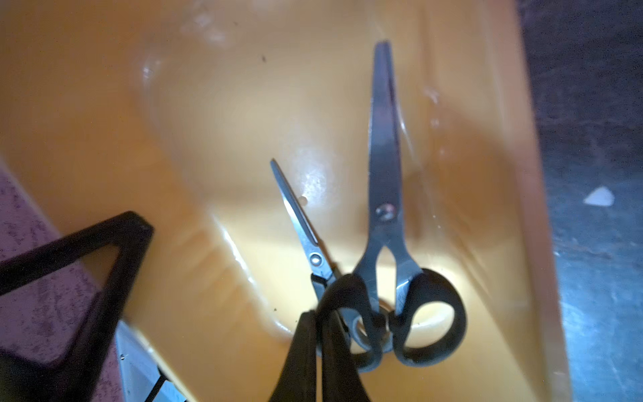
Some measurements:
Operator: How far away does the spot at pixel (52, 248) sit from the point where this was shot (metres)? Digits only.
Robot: 0.096
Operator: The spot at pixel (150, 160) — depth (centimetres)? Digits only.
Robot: 13.3
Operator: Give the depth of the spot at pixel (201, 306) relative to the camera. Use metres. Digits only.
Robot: 0.141
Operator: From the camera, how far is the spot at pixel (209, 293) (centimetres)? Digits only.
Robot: 14.6
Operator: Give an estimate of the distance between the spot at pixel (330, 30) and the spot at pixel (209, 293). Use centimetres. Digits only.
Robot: 15.4
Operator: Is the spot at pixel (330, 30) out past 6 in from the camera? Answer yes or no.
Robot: No
